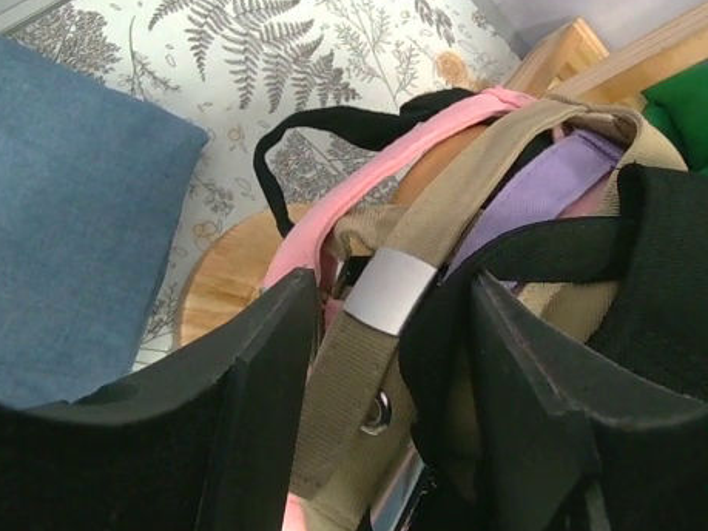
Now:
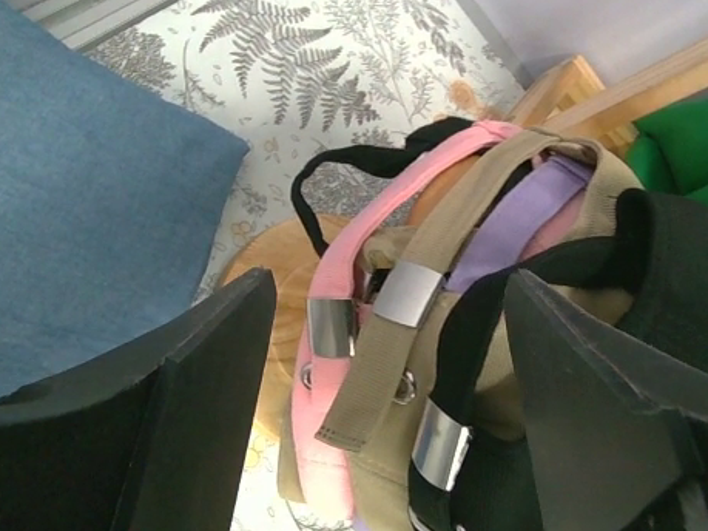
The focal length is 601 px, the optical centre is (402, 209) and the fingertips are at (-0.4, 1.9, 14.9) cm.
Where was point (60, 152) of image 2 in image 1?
out of view
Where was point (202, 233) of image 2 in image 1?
[156, 239]
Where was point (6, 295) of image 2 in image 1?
out of view
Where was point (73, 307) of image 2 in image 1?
[3, 335]
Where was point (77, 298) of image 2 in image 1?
[8, 324]
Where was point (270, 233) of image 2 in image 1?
[238, 232]
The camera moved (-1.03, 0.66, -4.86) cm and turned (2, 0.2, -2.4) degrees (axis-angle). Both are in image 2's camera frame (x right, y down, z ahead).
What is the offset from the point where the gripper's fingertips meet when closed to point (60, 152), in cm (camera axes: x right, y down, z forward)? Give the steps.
Match in image 1: out of view, so can't triangulate
Depth by eye: about 32.5 cm
Right of the camera: about -18.7 cm
Down from the camera: about -3.1 cm
From the fingertips = (right, down, depth) - fingertips = (-18.7, -3.1, 32.5) - (-0.4, 1.9, 14.9) = (-18.3, -5.0, 17.6) cm
Between the fingers? no
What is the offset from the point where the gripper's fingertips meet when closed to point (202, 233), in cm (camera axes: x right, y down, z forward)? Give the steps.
Match in image 1: (156, 239)
Lens distortion: small
Without the rotation = (156, 239) rotated by (-2, -0.2, 2.4) degrees = (152, 250)
Parallax in x = 152 - 202 = -50 px
Pixels from centre = 152 - 402 = -250 px
Depth = (focal length * move right - pixels from centre * move ahead) / parallax = (601 * (-1.03) - (-250) * (-4.86)) / (-50) = (-619.03 - 1215) / (-50) = -1834.03 / (-50) = 36.7 cm
Right of the camera = (x - centre x) * depth / focal length = (202 - 402) * 36.7 / 601 = -12.2 cm
Down from the camera = (y - centre y) * depth / focal length = (233 - 209) * 36.7 / 601 = 1.5 cm
From the fingertips = (right, down, depth) - fingertips = (-12.2, 1.5, 36.7) - (-0.4, 1.9, 14.9) = (-11.8, -0.4, 21.8) cm
Between the fingers? no
